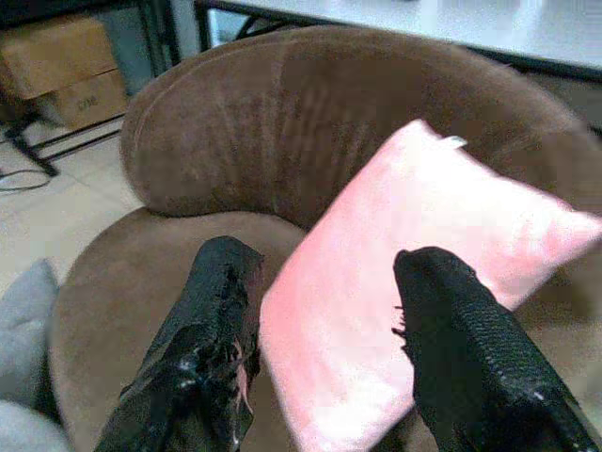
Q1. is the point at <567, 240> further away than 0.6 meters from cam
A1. no

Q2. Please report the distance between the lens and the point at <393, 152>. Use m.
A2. 0.462 meters

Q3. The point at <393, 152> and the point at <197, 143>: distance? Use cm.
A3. 43.4 centimeters

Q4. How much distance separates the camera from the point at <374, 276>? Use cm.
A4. 39.0 centimeters

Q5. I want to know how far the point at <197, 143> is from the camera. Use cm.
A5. 74.9 centimeters

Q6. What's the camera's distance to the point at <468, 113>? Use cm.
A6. 54.8 centimeters

